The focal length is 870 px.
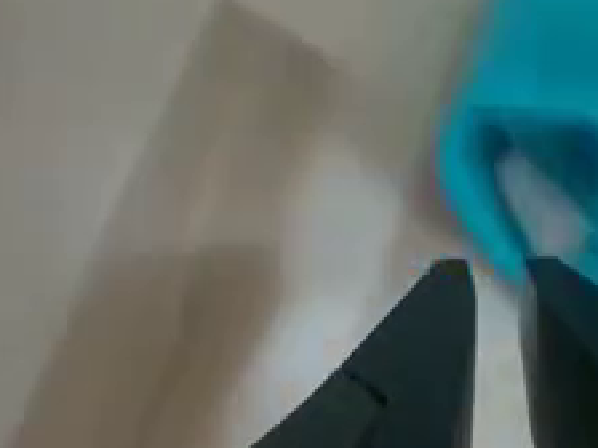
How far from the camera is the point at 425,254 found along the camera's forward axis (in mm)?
153

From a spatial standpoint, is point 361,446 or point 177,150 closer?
point 361,446

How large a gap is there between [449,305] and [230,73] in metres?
0.063

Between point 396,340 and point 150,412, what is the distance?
2.36 inches

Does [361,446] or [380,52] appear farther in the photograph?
[380,52]

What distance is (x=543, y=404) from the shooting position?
0.096 m

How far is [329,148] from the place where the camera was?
144 millimetres

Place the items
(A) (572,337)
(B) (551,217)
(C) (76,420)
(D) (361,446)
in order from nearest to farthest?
(D) (361,446)
(A) (572,337)
(C) (76,420)
(B) (551,217)

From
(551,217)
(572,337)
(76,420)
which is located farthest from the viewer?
(551,217)

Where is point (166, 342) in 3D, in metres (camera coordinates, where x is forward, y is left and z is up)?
(0.132, 0.019, -0.017)

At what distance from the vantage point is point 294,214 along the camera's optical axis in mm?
141

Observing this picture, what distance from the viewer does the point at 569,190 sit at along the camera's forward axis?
0.154 meters

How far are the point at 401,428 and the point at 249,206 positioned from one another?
7.6 cm

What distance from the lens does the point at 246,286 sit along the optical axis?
0.137 metres

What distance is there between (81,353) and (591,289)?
71 millimetres

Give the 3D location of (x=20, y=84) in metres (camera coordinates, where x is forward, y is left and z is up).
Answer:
(0.123, 0.038, 0.019)

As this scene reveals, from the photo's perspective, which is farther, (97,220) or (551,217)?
(551,217)

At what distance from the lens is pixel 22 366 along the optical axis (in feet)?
0.403

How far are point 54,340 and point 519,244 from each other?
0.077m

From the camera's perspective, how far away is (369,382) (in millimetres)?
73

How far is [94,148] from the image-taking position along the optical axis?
0.418 ft

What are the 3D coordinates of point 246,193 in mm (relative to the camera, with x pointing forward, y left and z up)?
(138, 8, 5)
